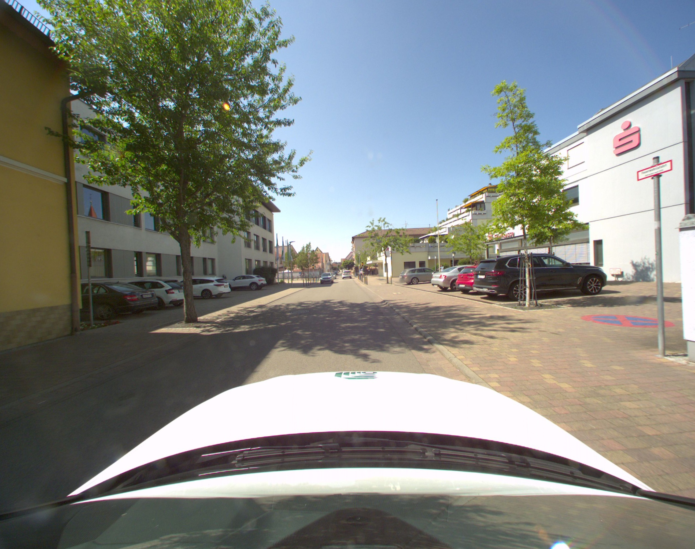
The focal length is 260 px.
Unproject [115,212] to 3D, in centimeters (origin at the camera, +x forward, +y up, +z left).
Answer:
(1557, 359, 1418)

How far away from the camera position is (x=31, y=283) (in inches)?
247

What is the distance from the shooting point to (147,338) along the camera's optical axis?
634 cm

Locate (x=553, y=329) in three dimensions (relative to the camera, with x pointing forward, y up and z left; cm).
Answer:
(545, -116, -422)

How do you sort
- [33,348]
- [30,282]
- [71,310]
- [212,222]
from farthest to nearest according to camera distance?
[212,222]
[71,310]
[30,282]
[33,348]

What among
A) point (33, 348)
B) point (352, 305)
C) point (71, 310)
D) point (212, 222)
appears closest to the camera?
point (33, 348)

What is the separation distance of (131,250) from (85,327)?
11.3m

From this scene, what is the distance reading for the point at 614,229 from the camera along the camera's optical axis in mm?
14532

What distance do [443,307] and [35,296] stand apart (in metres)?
11.4

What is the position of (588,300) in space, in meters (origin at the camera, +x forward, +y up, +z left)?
(8.71, -0.90, -7.90)

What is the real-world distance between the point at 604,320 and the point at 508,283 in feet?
13.0

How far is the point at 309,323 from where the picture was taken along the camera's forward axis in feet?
24.5

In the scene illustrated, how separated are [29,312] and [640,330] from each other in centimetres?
1336

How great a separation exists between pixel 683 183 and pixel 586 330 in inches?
513

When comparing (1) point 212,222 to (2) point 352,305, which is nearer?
(1) point 212,222

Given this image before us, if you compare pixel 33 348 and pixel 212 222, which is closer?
pixel 33 348

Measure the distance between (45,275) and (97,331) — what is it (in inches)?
71.0

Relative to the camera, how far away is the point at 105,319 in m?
9.12

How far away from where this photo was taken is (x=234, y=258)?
27926mm

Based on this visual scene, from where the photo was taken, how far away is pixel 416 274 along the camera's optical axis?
23.0 meters

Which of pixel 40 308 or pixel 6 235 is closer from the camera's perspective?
pixel 6 235

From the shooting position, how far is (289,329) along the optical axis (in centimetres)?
685

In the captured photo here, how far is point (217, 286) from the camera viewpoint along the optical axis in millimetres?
17492
